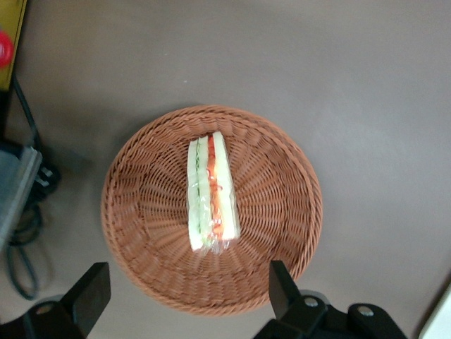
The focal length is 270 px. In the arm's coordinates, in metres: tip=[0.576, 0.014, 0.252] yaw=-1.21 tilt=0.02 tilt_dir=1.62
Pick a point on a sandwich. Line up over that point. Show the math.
Sandwich: at (213, 193)
Spot straight below the gripper: (218, 200)
Error right in the picture ≈ -0.006 m
Error up in the picture ≈ 0.007 m
Picture right, in the arm's axes = (cos(yaw), sin(yaw)) = (cos(-1.21), sin(-1.21)) = (0.353, -0.936)
Picture up, in the arm's axes = (-sin(yaw), cos(yaw)) = (0.936, 0.353)
Move = error right · picture right + error up · picture up = -0.006 · (0.353, -0.936) + 0.007 · (0.936, 0.353) = (0.004, 0.008) m
New position = tip + move = (0.576, 0.014) + (0.004, 0.008) = (0.580, 0.022) m
Length of the move = √(0.004² + 0.008²) = 0.009 m
Lined up already (within 0.02 m)? 0.009 < 0.02, so yes
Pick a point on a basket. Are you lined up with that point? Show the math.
Basket: at (141, 212)
Spot straight below the gripper: (218, 200)
Error right in the picture ≈ -0.118 m
Error up in the picture ≈ -0.044 m
Picture right, in the arm's axes = (cos(yaw), sin(yaw)) = (cos(-1.21), sin(-1.21)) = (0.353, -0.936)
Picture up, in the arm's axes = (-sin(yaw), cos(yaw)) = (0.936, 0.353)
Move = error right · picture right + error up · picture up = -0.118 · (0.353, -0.936) + (-0.044) · (0.936, 0.353) = (-0.083, 0.095) m
New position = tip + move = (0.576, 0.014) + (-0.083, 0.095) = (0.493, 0.109) m
Length of the move = √((-0.083)² + 0.095²) = 0.126 m
Lined up (within 0.02 m)? 0.126 ≥ 0.02, so no
